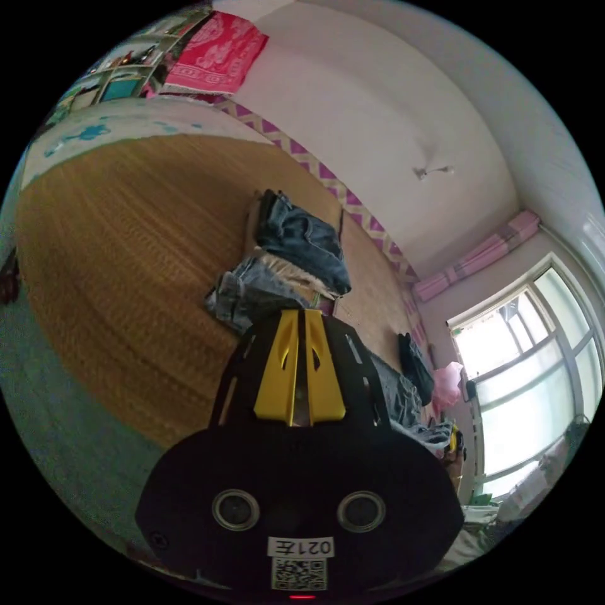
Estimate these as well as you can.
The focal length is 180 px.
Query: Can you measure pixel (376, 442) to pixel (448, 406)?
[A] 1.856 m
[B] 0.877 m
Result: [A]
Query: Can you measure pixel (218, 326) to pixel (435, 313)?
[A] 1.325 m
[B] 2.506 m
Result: [B]
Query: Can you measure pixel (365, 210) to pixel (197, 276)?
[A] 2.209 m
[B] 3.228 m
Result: [A]
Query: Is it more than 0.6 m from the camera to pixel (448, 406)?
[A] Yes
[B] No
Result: [A]
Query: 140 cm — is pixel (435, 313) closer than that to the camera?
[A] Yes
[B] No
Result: [B]
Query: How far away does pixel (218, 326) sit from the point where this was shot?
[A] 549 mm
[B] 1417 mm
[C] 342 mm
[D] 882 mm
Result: [C]
